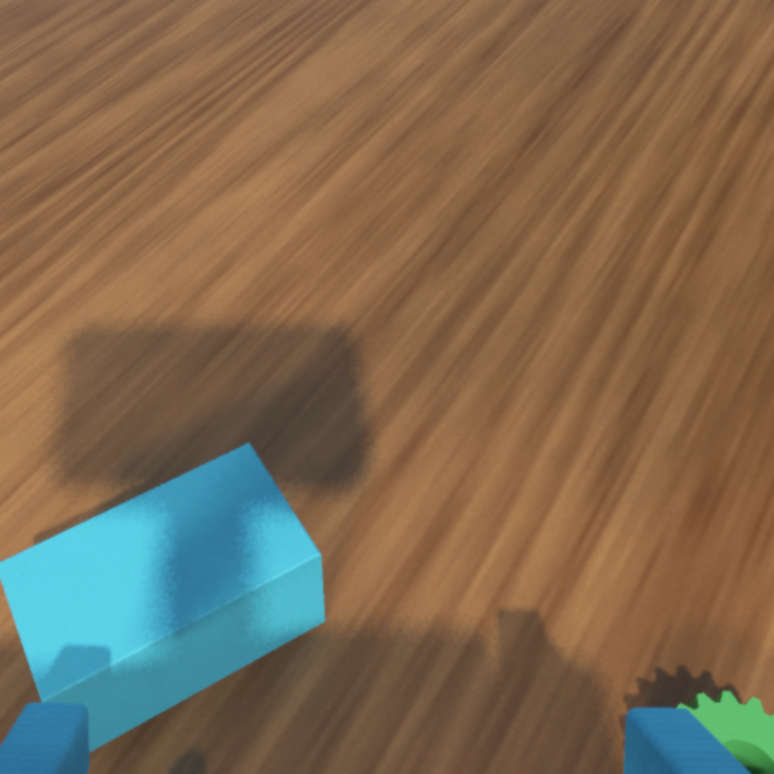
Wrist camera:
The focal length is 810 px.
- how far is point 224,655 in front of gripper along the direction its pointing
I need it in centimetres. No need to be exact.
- 4 cm.
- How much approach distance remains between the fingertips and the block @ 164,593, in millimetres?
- 34 mm.
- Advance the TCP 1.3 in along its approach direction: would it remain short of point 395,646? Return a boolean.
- True
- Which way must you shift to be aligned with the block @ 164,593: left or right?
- Left.
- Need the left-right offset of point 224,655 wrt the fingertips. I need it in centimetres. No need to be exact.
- 2 cm left.
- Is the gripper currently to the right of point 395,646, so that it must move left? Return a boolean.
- False
